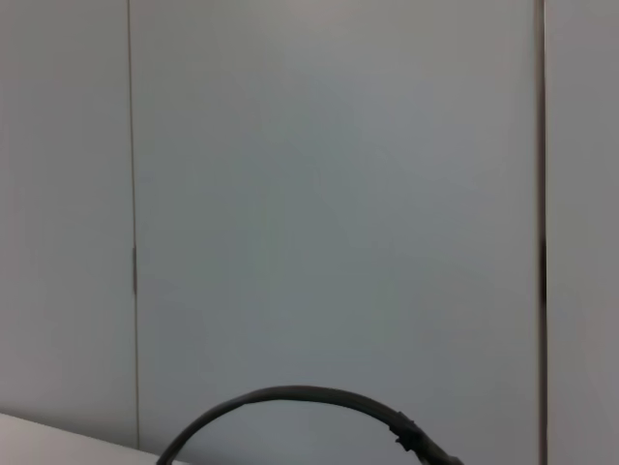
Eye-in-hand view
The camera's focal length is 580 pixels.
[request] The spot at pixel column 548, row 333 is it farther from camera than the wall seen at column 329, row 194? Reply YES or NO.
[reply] NO
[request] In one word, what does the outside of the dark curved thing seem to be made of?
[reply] Rubber
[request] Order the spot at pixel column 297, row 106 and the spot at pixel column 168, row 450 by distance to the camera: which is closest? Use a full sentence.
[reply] Comparing the spot at pixel column 297, row 106 with the spot at pixel column 168, row 450, the nearer to the camera is the spot at pixel column 297, row 106.
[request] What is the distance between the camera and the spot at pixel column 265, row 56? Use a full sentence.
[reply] The image puts the spot at pixel column 265, row 56 at a depth of 508 millimetres.
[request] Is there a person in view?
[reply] No, nobody is visible
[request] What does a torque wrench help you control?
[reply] How tightly a bolt is fastened
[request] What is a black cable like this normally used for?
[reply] Carrying power or signals
